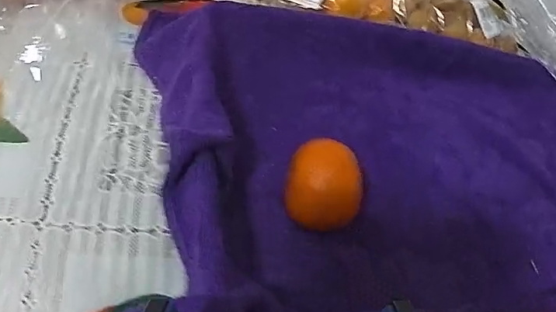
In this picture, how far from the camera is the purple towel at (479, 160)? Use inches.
11.4
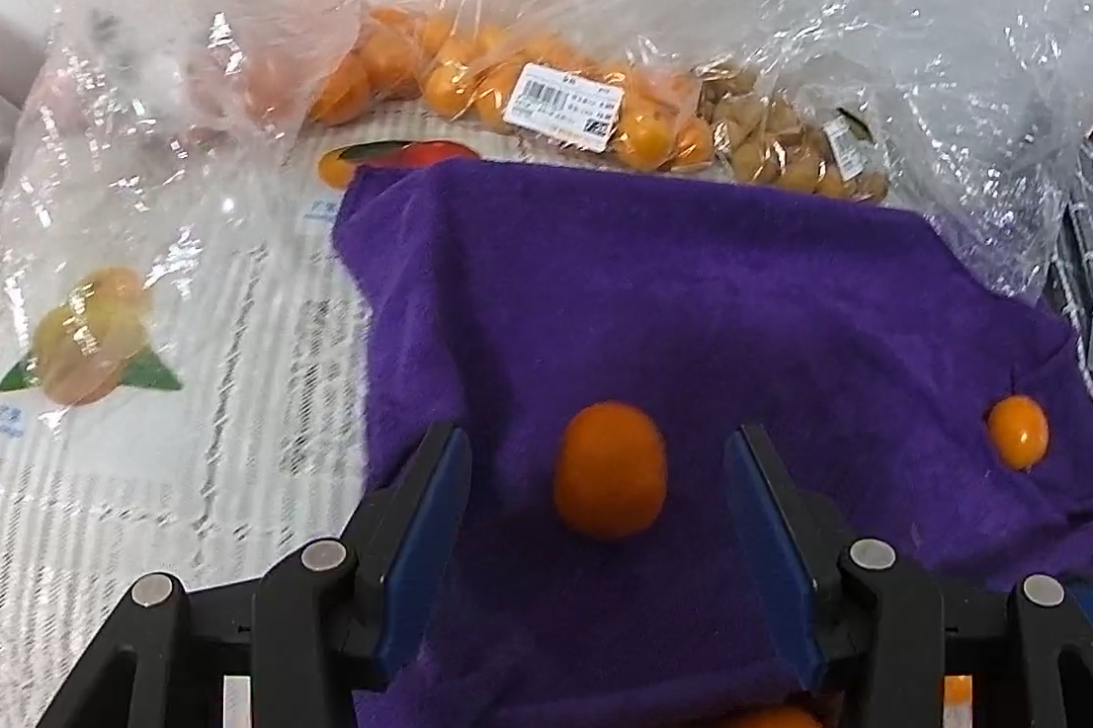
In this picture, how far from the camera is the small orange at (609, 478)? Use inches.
6.5
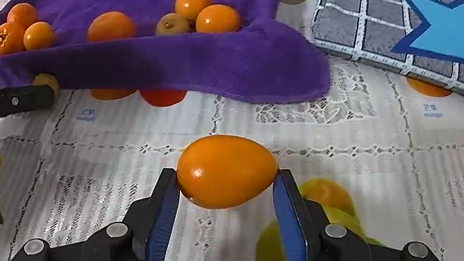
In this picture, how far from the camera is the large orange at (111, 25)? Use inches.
8.1
